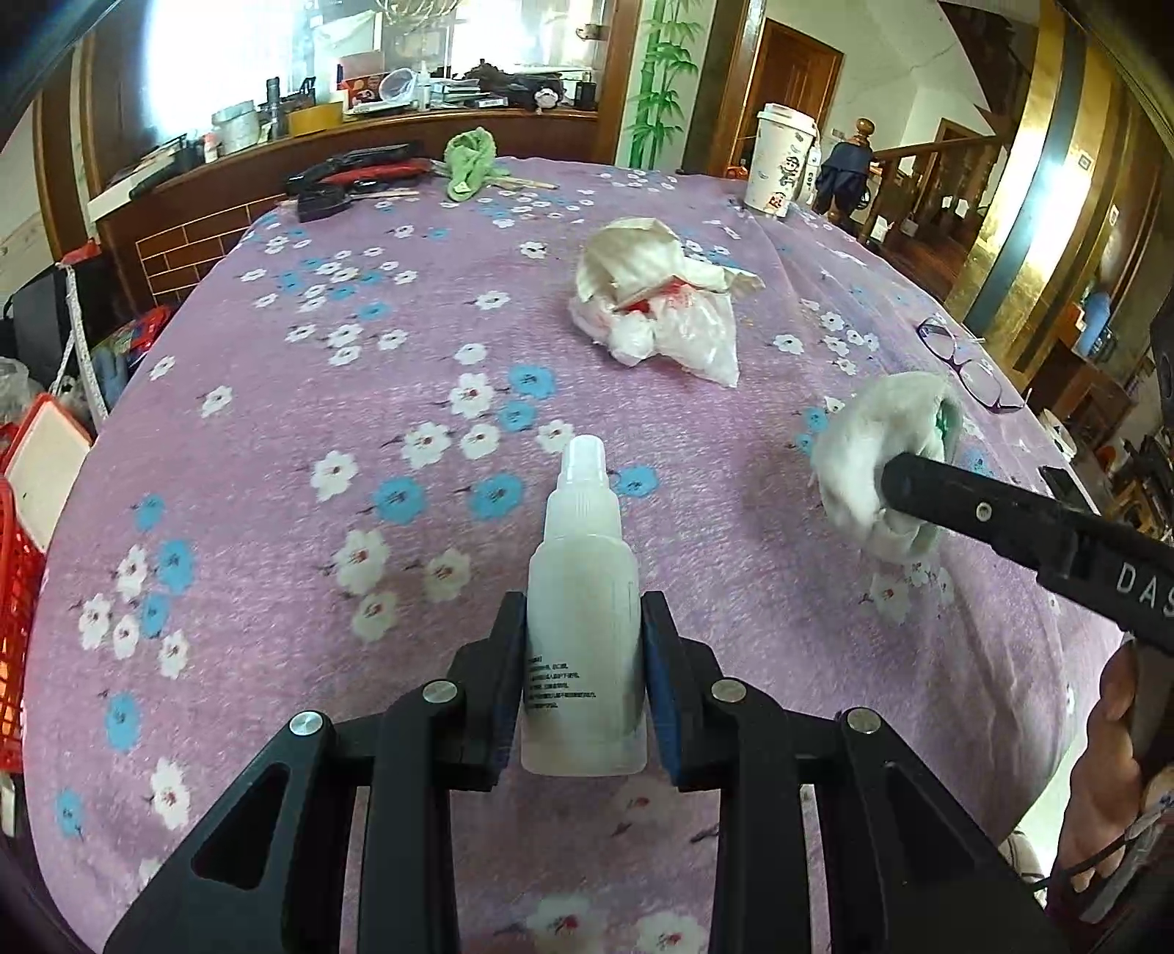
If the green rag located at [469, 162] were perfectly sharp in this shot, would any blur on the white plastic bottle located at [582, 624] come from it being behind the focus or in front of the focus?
in front of the focus
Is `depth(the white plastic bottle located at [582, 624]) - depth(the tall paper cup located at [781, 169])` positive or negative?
negative
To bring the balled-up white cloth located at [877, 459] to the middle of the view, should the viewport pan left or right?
right
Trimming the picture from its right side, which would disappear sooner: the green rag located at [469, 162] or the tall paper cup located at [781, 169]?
the tall paper cup
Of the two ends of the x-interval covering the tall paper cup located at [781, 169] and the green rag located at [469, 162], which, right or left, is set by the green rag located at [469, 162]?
left
